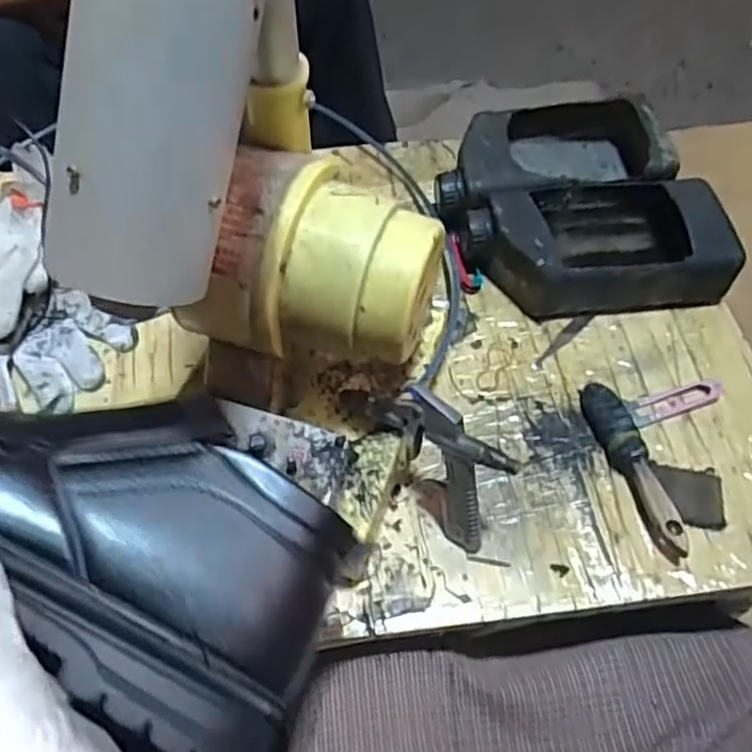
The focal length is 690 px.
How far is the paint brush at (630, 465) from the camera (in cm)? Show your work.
Edges: (590, 382), (684, 557)
True size across the view ≈ 15.1 cm
Apparent size = √((684 − 590)² + (557 − 382)²) = 199 px
Depth = focal length × true size / apparent size = 690 × 15.1 / 199 = 52.4 cm
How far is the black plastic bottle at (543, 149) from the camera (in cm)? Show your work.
Edges: (435, 179), (670, 140)
True size across the view ≈ 23.4 cm
Apparent size = √((670 − 435)² + (179 − 140)²) = 238 px
Depth = focal length × true size / apparent size = 690 × 23.4 / 238 = 67.8 cm
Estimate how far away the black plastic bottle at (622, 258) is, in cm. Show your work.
Edges: (468, 260), (738, 237)
True size across the view ≈ 24.2 cm
Apparent size = √((738 − 468)² + (260 − 237)²) = 271 px
Depth = focal length × true size / apparent size = 690 × 24.2 / 271 = 61.6 cm
